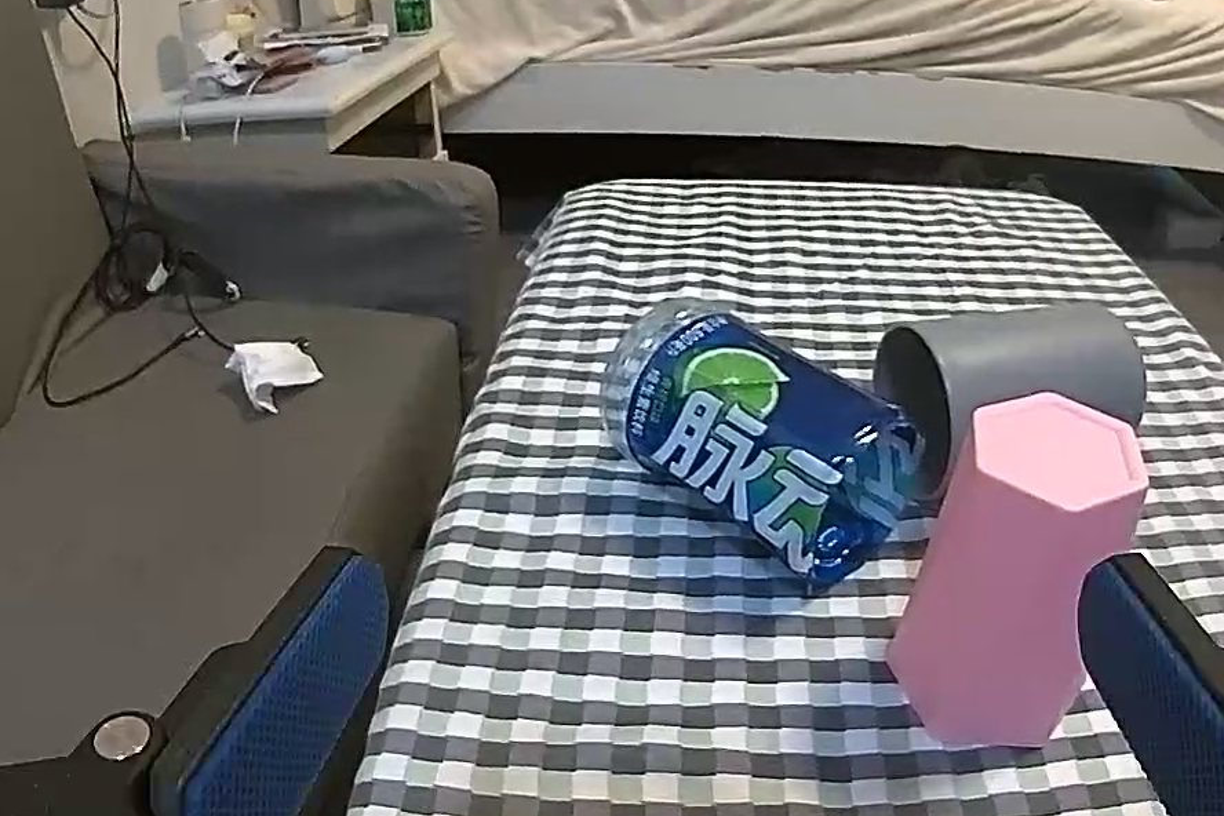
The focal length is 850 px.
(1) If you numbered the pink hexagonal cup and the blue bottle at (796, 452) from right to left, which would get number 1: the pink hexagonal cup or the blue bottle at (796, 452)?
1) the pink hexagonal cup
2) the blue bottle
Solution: 1) the pink hexagonal cup
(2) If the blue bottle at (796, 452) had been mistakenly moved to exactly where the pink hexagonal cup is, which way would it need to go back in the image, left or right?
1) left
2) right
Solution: 1) left
